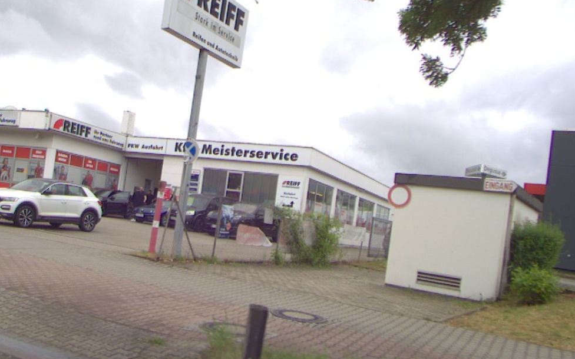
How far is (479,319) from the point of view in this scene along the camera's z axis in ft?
37.4

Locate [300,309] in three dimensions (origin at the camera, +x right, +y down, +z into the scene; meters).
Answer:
(0.18, 1.96, 9.21)

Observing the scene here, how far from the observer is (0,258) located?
32.0ft

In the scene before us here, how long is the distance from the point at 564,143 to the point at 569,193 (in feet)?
6.24

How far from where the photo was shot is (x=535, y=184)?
87.4 feet

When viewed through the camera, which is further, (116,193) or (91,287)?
(116,193)

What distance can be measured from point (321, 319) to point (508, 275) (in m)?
7.67

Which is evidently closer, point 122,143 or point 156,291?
point 156,291

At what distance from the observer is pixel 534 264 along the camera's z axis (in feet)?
47.4

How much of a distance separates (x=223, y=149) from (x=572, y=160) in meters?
15.7

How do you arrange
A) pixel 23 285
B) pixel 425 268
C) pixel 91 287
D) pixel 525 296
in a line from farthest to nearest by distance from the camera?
1. pixel 425 268
2. pixel 525 296
3. pixel 91 287
4. pixel 23 285

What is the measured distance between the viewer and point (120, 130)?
34621mm

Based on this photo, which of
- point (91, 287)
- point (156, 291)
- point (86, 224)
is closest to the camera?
point (91, 287)

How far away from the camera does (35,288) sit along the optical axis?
7655mm

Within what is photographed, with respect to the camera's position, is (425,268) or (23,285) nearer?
(23,285)

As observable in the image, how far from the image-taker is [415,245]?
14835 millimetres

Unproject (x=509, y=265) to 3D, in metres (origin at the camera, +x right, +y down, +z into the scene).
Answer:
(5.12, 1.96, 14.66)

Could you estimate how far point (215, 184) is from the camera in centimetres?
3123

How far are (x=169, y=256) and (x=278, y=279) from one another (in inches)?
108

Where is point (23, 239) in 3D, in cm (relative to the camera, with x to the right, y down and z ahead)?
(-629, 138, 1305)

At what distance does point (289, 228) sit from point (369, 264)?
550 centimetres

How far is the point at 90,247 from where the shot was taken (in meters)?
13.4

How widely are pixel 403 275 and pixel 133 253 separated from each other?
664 centimetres
